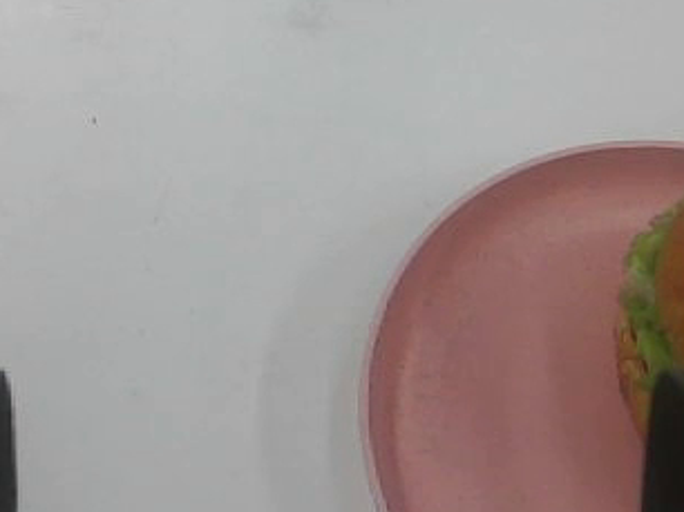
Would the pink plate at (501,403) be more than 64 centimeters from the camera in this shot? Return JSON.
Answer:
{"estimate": false}
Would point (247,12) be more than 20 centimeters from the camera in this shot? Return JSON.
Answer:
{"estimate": true}
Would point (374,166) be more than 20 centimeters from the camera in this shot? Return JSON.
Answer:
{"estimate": true}
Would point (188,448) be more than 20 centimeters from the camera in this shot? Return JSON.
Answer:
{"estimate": true}
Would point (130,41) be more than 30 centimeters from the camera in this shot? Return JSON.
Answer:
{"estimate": true}
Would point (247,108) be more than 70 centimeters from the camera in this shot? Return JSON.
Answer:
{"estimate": false}
